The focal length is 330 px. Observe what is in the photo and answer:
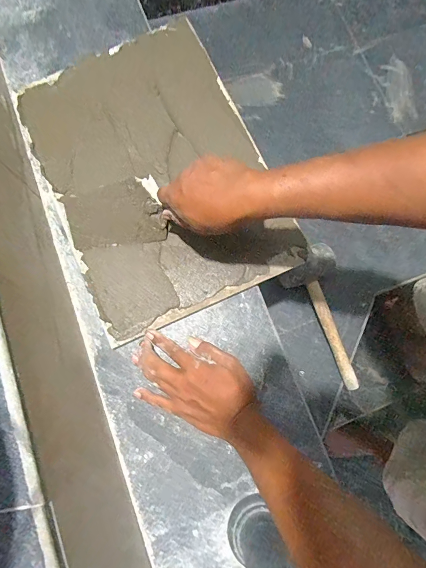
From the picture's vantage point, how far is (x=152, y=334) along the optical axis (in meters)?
0.467

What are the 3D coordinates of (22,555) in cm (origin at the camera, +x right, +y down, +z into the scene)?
(-14.2, 20.2, 24.7)

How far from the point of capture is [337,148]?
80.6 cm

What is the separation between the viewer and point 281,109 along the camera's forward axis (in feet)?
2.739

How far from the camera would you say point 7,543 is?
0.248m

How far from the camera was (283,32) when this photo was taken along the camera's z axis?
877 mm

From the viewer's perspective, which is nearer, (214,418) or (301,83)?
(214,418)

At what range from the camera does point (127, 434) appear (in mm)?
455

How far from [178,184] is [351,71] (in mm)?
760

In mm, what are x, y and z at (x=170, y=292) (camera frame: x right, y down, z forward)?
(-62, 13, 487)

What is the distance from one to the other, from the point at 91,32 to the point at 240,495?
80.1 cm

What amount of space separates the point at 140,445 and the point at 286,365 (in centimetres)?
23.2

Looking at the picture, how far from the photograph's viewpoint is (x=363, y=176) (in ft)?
1.002

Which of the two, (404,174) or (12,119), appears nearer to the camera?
(404,174)

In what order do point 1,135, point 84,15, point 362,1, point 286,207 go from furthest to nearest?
point 362,1 > point 84,15 > point 1,135 > point 286,207

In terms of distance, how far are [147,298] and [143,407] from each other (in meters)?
0.152

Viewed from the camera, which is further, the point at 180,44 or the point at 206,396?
the point at 180,44

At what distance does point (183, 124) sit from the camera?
546mm

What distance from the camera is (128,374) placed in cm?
47.4

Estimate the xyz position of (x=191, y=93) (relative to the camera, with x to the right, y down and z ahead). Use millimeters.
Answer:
(-37, -322, 560)

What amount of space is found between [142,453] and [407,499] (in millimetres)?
569

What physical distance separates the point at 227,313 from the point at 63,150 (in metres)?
0.368

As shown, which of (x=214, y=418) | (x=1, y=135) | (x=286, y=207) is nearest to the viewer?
(x=286, y=207)
